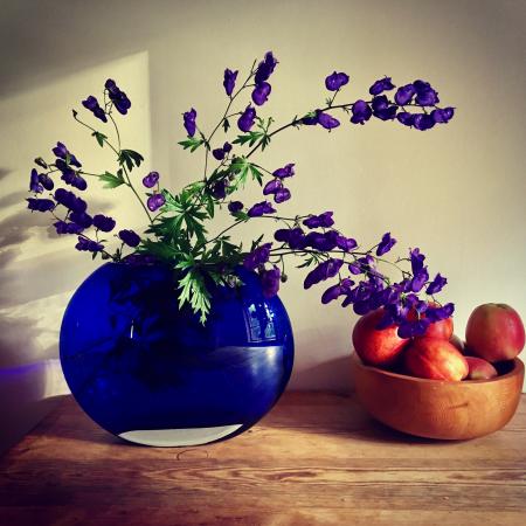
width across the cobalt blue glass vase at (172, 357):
23.2 centimetres
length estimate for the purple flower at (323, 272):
4.6 centimetres
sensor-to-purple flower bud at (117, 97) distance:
83.9 centimetres
